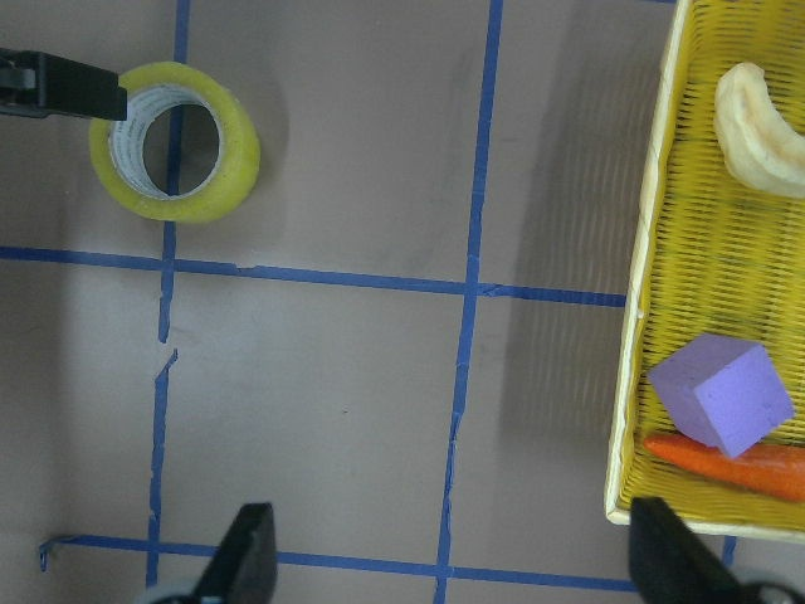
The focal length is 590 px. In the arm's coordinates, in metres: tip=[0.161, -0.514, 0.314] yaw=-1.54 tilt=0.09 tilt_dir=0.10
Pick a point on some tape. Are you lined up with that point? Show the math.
Tape: at (157, 87)
Spot straight below the gripper: (424, 364)
Error right in the image ≈ -0.186 m
Error up in the image ≈ 0.211 m
Image right, in the arm's axes = (cos(yaw), sin(yaw)) = (cos(-1.54), sin(-1.54)) = (0.031, -1.000)
Image up, in the arm's axes = (-sin(yaw), cos(yaw)) = (1.000, 0.031)
Move = error right · image right + error up · image up = -0.186 · (0.031, -1.000) + 0.211 · (1.000, 0.031) = (0.205, 0.193) m
Target = tip + move = (0.161, -0.514) + (0.205, 0.193) = (0.366, -0.321) m
Distance to move = √(0.205² + 0.193²) = 0.282 m
Lined up (within 0.02 m)? 0.282 ≥ 0.02, so no
